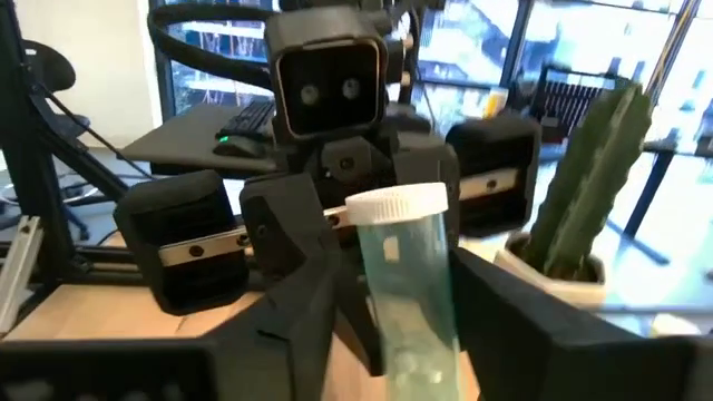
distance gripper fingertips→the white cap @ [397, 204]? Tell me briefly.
2.8 centimetres away.
